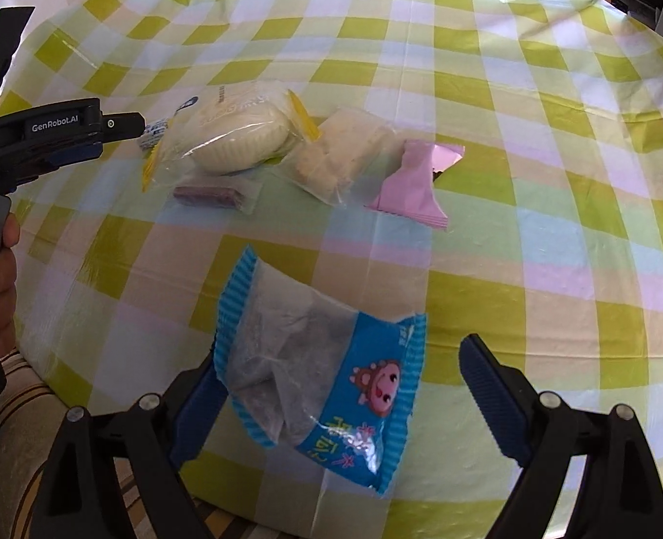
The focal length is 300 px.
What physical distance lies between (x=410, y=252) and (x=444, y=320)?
3.8cm

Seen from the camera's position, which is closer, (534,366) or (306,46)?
(534,366)

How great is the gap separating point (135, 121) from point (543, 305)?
276mm

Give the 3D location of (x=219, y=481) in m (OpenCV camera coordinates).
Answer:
(-0.052, 0.096, 0.105)

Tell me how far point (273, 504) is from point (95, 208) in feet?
0.775

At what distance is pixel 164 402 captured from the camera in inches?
2.80

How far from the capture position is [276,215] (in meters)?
0.163

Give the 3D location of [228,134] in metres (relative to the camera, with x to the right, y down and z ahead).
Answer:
(-0.055, -0.070, 0.140)

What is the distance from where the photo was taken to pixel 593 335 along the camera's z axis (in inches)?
4.67

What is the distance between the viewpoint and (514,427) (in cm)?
6.5

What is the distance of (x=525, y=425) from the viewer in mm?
60

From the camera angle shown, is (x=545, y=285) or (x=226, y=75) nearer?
(x=545, y=285)

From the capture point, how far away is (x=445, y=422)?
0.367 feet

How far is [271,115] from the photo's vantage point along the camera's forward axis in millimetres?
149

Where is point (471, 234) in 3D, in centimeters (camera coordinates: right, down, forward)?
(7.7, -1.9, 15.2)

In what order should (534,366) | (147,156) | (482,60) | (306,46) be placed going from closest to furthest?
(534,366) → (147,156) → (482,60) → (306,46)

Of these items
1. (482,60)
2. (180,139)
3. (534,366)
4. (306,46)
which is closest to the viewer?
(534,366)

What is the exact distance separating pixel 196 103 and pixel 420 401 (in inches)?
8.33

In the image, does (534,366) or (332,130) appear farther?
(332,130)

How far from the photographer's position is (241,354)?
3.63 inches

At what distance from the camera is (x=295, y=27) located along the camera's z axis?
28.3cm

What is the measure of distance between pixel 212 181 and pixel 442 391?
16.5 centimetres

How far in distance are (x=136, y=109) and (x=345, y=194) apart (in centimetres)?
27.4
